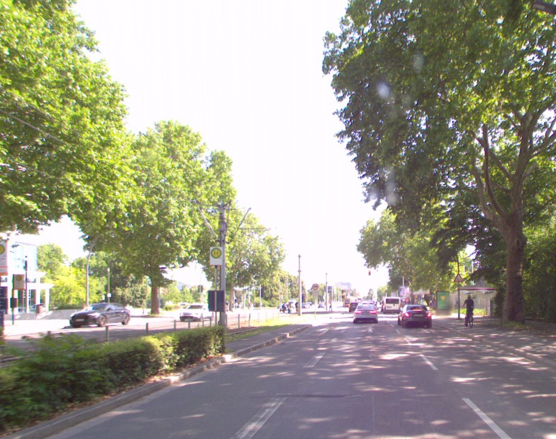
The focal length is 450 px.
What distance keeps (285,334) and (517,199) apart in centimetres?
1325

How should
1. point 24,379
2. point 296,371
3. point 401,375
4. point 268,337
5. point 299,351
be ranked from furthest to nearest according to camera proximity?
point 268,337 → point 299,351 → point 296,371 → point 401,375 → point 24,379

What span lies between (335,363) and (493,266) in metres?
23.6

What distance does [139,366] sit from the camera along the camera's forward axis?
355 inches

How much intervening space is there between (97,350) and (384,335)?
14579 mm

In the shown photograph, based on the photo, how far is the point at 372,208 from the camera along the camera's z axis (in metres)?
26.8

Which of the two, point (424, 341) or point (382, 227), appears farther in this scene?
point (382, 227)

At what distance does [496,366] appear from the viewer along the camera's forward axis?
31.9 ft

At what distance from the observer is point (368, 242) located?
66.1 m

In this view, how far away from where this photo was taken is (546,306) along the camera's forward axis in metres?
23.4

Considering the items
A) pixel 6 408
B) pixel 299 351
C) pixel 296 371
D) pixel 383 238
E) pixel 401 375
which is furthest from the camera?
pixel 383 238

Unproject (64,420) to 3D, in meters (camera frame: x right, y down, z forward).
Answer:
(-2.75, 2.63, 6.11)

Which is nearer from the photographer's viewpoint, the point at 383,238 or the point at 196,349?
the point at 196,349

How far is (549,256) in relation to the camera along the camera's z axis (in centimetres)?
2236

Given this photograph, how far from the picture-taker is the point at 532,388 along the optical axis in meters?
6.97

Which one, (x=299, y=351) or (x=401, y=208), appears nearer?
(x=299, y=351)

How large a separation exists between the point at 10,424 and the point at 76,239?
45713mm

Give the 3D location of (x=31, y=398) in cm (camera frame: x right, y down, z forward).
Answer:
(-309, 230, 608)

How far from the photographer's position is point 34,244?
7992cm

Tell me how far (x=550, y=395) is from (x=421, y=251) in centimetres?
4057

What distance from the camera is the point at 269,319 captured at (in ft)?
120

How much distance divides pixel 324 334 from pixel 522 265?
10.7m

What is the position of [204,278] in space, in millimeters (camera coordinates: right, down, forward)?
(-10966, 9517, 74078)
